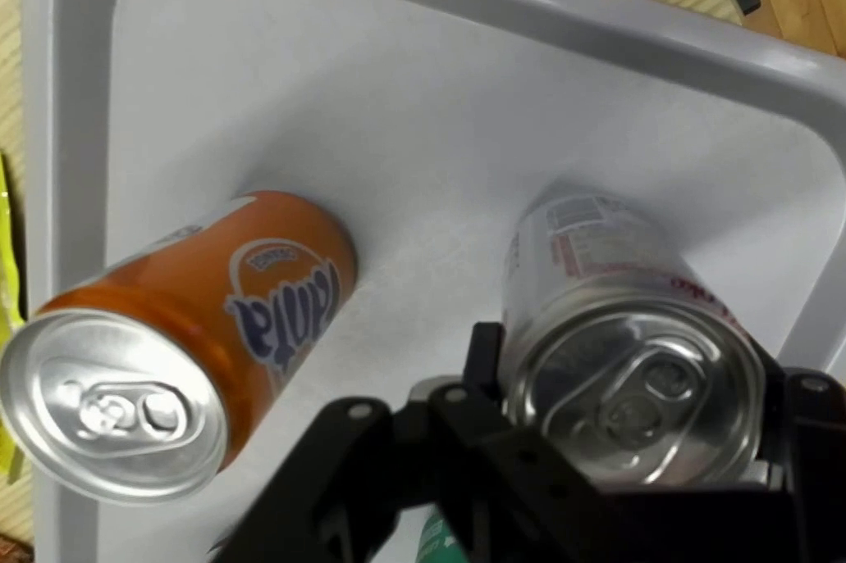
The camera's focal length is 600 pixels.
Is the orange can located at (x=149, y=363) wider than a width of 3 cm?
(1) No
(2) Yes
2
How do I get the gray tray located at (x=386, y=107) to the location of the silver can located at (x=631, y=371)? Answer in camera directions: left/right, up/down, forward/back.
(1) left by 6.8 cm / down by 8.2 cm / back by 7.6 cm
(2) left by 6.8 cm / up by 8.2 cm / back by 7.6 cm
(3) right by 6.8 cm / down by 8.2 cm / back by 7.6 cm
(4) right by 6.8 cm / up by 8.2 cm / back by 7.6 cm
3
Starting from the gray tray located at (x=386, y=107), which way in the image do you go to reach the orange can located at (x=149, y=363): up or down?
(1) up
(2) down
2
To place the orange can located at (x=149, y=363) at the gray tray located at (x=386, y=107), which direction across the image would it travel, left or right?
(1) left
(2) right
2
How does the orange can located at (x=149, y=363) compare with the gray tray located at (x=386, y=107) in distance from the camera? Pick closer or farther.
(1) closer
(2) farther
1
